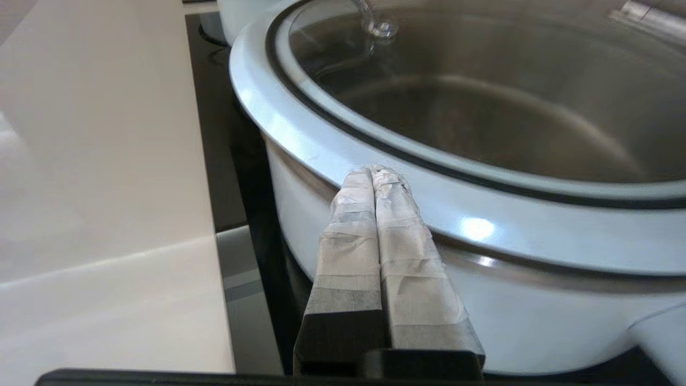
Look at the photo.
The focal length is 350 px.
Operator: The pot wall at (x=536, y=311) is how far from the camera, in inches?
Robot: 5.4 in.
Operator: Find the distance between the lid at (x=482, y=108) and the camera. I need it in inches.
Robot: 14.3 in.
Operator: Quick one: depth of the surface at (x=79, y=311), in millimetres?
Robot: 216 mm.
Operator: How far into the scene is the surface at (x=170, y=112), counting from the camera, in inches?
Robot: 15.5 in.
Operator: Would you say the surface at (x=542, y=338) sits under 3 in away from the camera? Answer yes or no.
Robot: No.
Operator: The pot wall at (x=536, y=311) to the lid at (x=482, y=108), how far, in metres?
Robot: 0.274 m.
